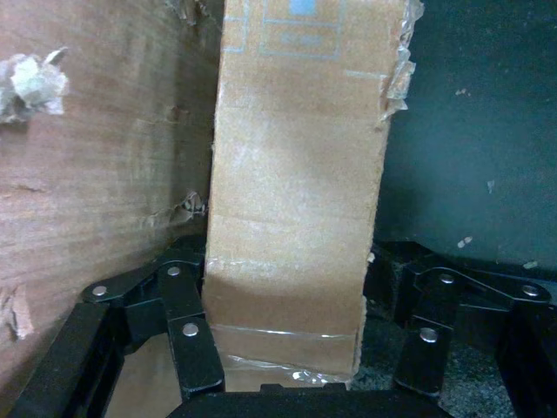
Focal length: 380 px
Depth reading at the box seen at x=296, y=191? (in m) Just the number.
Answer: 0.120
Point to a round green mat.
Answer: Can't see any round green mat.
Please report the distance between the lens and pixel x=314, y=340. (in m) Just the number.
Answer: 0.126
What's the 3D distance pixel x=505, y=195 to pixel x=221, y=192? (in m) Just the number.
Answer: 0.218
